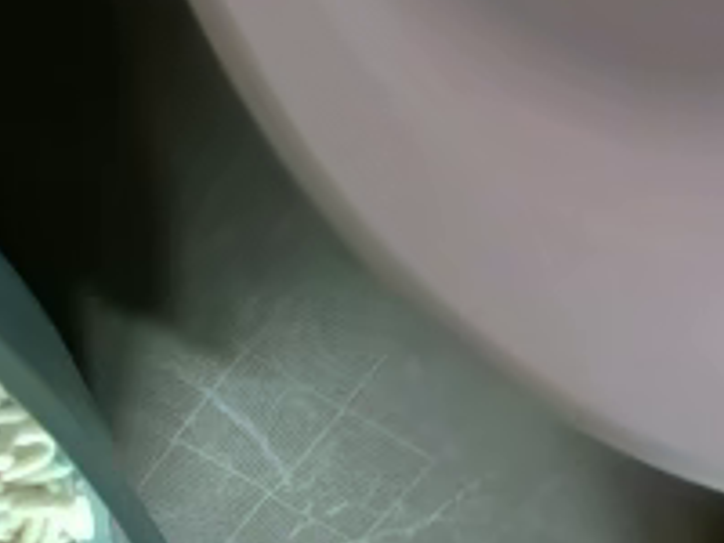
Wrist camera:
<question>Length of the straight line joining the spot at pixel column 599, row 298 and the spot at pixel column 287, row 512 (inches)? Reply in plain English.</question>
<answer>A straight line from the spot at pixel column 599, row 298 to the spot at pixel column 287, row 512 would be 2.3 inches long.</answer>
<question>Can you measure the spot at pixel column 323, row 345 to the spot at pixel column 298, row 436 (inches)? Reply in plain English.</question>
<answer>The spot at pixel column 323, row 345 and the spot at pixel column 298, row 436 are 0.4 inches apart.</answer>
<question>Let me check the distance from the spot at pixel column 704, row 305 to the spot at pixel column 193, row 374. Measure in inches. Reply in plain English.</question>
<answer>Between the spot at pixel column 704, row 305 and the spot at pixel column 193, row 374, the distance is 2.0 inches.</answer>
<question>Along the viewing direction, how far away is the spot at pixel column 193, row 374 (inches)? Reply in plain English.</question>
<answer>The spot at pixel column 193, row 374 is at a depth of 4.6 inches.</answer>
<question>Distance of the spot at pixel column 298, row 436 from the lens (inches)? Reply in plain English.</question>
<answer>The spot at pixel column 298, row 436 lies at roughly 4.8 inches from the camera.</answer>
<question>From the camera's point of view, which is nearer: the spot at pixel column 287, row 512 or the spot at pixel column 599, row 298? Reply in plain English.</question>
<answer>Comparing the spot at pixel column 287, row 512 with the spot at pixel column 599, row 298, the nearer to the camera is the spot at pixel column 599, row 298.</answer>
<question>What depth would a depth sensor at the camera report for the spot at pixel column 323, row 345 (inches)? Reply in plain English.</question>
<answer>The depth at the spot at pixel column 323, row 345 is 4.7 inches.</answer>
<question>Is the spot at pixel column 704, row 305 in excess of 1.7 inches from the lens? Reply YES or NO.</question>
<answer>YES.</answer>
